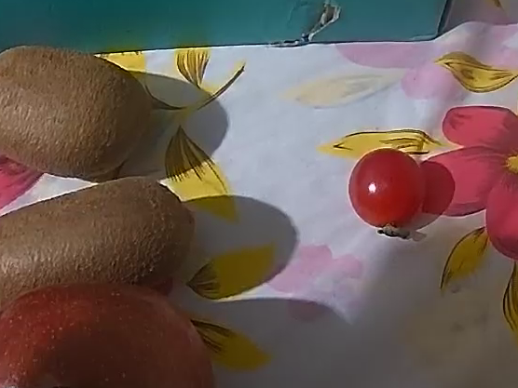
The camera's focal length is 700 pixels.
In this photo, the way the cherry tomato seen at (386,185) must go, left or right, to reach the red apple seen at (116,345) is left.
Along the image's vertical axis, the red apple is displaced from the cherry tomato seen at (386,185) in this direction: down.
